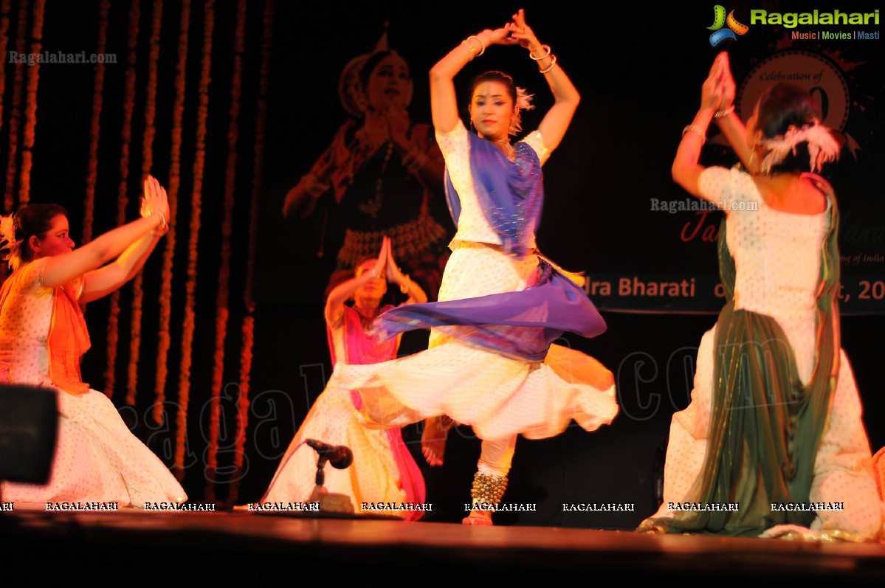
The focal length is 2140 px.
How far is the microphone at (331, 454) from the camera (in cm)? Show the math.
Opposite edges: (304, 442), (352, 452)
Real size across the view: about 21.6 cm
Size in pixels = sqrt((352 - 304)^2 + (452 - 442)^2) = 49 px
Depth = focal length * real size / size in pixels = 2140 * 21.6 / 49 = 943.3 cm
